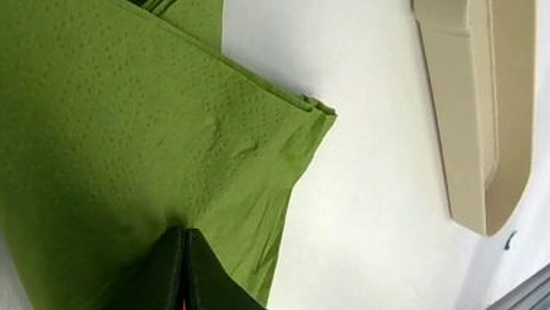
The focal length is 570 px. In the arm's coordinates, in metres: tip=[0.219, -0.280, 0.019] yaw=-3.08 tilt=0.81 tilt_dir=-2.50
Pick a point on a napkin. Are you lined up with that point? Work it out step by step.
Napkin: at (112, 130)
Going straight down, the gripper lands at: (158, 229)
Offset right in the image ≈ -0.019 m
Offset up in the image ≈ 0.037 m
Image right, in the arm's axes = (cos(yaw), sin(yaw)) = (cos(-3.08), sin(-3.08)) = (-0.998, -0.062)
Image up, in the arm's axes = (-sin(yaw), cos(yaw)) = (0.062, -0.998)
Move = offset right · image right + offset up · image up = -0.019 · (-0.998, -0.062) + 0.037 · (0.062, -0.998) = (0.021, -0.036) m
Goal = tip + move = (0.219, -0.280) + (0.021, -0.036) = (0.240, -0.316) m
Length of the move = √(0.021² + (-0.036)²) = 0.042 m
Lined up (within 0.02 m)? 0.042 ≥ 0.02, so no
